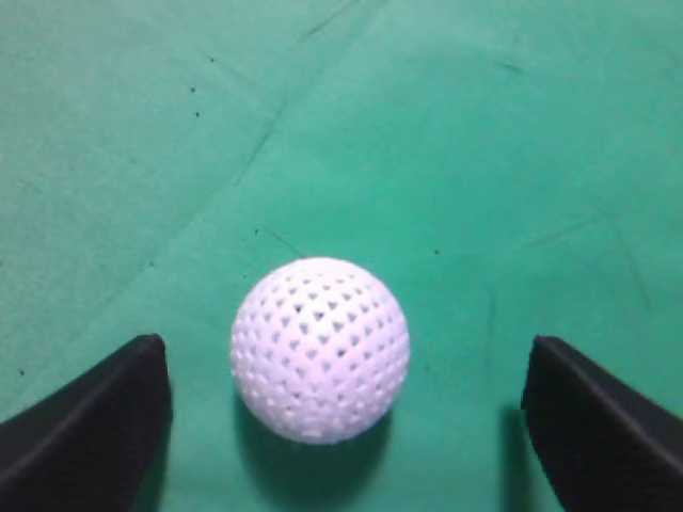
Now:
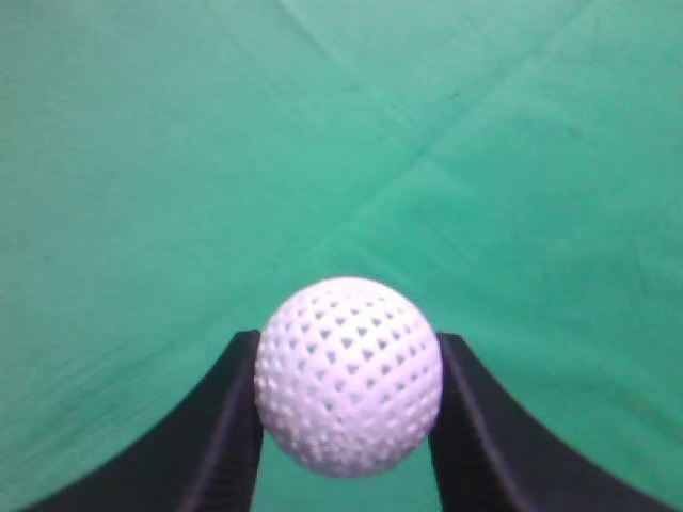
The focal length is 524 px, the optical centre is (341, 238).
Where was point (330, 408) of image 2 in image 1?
moved
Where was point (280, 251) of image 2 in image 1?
[25, 331]
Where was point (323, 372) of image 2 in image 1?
moved
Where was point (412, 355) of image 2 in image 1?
moved
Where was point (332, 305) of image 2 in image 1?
moved
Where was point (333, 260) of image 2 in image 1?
[127, 331]
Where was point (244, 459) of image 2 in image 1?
on the gripper
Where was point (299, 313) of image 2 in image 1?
moved
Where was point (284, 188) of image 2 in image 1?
[17, 216]
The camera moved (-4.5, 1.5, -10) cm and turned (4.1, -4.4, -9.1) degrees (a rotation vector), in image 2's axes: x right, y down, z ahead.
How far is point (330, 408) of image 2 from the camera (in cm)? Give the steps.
Same point in image 1: it moved, so can't triangulate
Depth by eye ≈ 8.8 cm
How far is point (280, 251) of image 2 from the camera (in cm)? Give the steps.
Same point in image 1: (25, 331)
Lens distortion: small
Corrected for the turn = (25, 331) rotated by (-4.1, 4.4, 9.1) degrees = (61, 318)
Disparity in x = 61 - 280 = -219 px
Pixels from centre = 61 - 341 = -280 px
Depth = (focal length * move right - pixels from centre * move ahead) / disparity = (524 * (-4.5) - (-280) * (-10)) / (-219) = (-2358 - 2800) / (-219) = -5158 / (-219) = 23.6 cm
